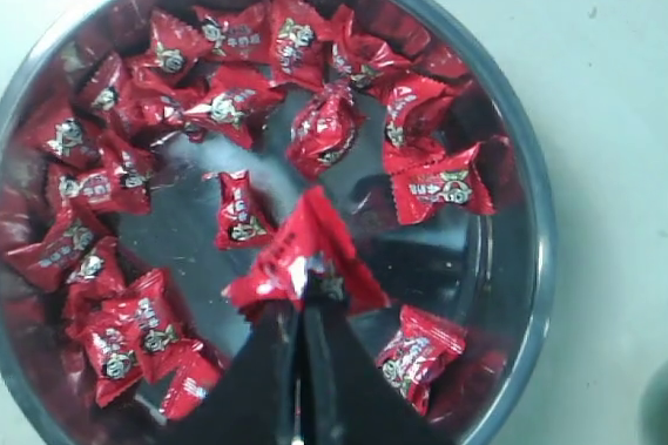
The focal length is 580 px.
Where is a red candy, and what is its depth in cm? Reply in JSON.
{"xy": [429, 343], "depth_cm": 23.2}
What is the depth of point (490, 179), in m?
0.227
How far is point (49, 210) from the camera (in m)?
0.262
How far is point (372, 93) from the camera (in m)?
0.244
